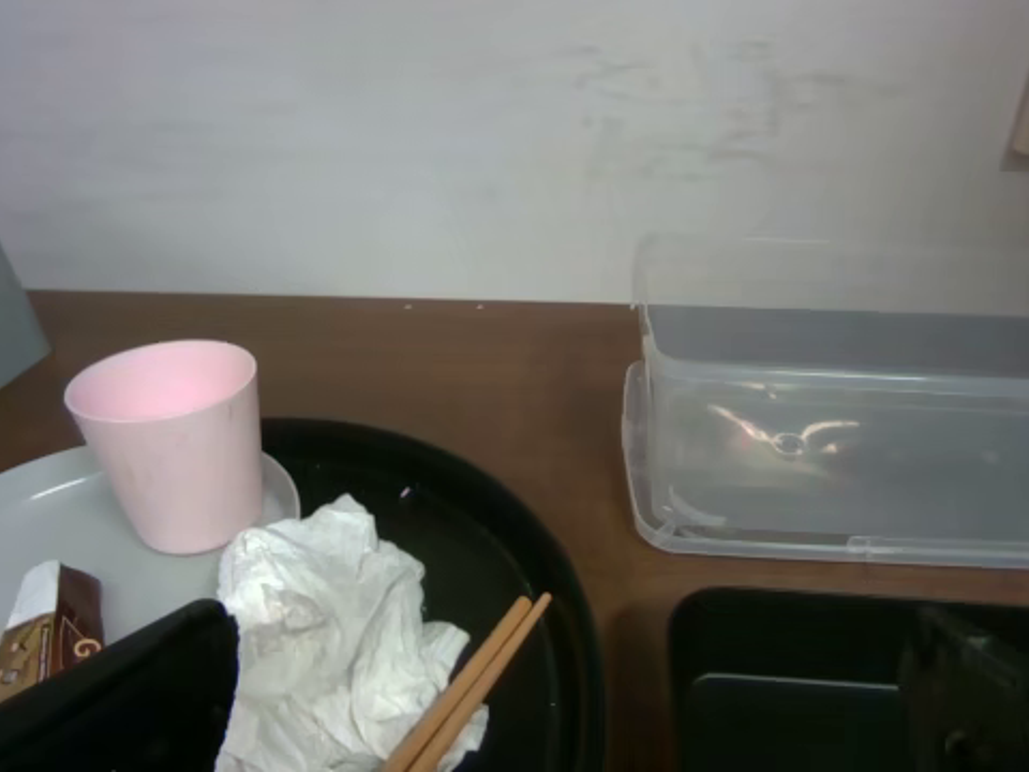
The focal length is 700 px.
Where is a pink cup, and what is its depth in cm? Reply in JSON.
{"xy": [191, 378], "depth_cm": 34.2}
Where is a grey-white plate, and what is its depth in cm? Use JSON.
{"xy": [39, 515], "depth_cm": 35.2}
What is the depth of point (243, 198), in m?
0.595
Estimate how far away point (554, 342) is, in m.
0.558
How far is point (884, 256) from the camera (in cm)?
44.5
